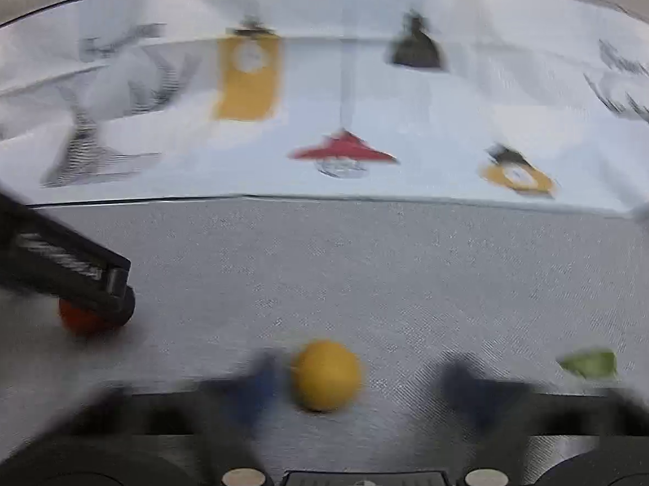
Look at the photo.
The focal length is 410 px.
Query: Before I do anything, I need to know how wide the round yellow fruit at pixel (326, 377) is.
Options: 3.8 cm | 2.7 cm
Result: 2.7 cm
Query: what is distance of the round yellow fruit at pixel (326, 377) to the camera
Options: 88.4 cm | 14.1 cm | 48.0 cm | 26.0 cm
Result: 14.1 cm
